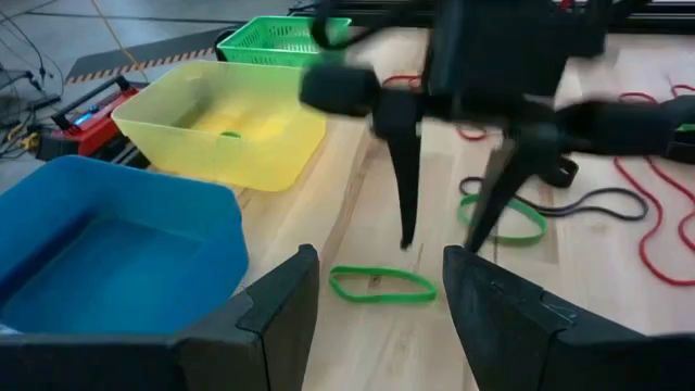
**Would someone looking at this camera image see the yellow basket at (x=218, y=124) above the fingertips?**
Yes.

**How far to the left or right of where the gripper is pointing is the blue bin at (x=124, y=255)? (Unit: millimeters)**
201 millimeters left.

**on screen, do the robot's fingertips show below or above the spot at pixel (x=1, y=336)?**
In the image, the robot's fingertips are above the spot at pixel (x=1, y=336).

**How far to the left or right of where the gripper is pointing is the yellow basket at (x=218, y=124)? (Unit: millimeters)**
170 millimeters left.

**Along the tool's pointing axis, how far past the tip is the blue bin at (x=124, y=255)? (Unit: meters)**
0.162 meters forward.

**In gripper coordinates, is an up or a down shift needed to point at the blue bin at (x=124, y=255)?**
It's down.

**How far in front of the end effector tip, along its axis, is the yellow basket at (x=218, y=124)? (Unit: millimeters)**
331 millimeters along the approach axis.

